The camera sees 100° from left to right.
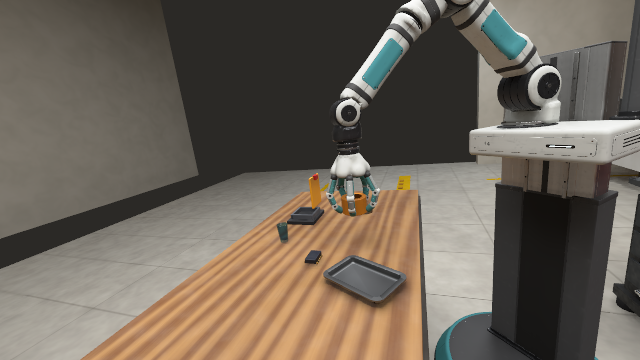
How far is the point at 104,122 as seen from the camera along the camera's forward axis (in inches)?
218.39

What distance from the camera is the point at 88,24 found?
5330 mm

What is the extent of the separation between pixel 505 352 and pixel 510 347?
0.126ft

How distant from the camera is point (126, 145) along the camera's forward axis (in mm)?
5953

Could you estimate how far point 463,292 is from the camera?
1.80 meters

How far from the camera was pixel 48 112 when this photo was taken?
185.28 inches

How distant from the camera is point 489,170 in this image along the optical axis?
472.0 cm

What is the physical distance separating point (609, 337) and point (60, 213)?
6976mm

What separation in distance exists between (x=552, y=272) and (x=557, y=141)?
51.9 centimetres

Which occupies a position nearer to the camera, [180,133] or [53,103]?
[53,103]

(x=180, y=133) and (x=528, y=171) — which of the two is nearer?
(x=528, y=171)

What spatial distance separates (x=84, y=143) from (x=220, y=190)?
2.65 meters

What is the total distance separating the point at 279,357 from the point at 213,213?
398.3 centimetres

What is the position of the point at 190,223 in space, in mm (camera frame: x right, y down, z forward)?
(-1808, 607, 3793)

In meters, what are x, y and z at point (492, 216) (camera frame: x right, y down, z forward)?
(1.838, 0.389, 2.894)

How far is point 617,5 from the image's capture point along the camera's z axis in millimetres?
4113

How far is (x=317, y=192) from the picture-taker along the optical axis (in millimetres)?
1049

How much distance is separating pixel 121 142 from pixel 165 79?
2092mm

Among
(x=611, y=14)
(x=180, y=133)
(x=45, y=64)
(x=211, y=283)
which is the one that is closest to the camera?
(x=211, y=283)

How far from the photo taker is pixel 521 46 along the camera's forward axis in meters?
0.70

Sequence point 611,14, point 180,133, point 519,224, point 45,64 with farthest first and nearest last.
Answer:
point 180,133
point 45,64
point 611,14
point 519,224

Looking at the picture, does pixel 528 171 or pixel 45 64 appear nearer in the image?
pixel 528 171

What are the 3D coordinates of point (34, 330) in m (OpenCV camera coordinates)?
(-2.023, 1.066, 1.925)
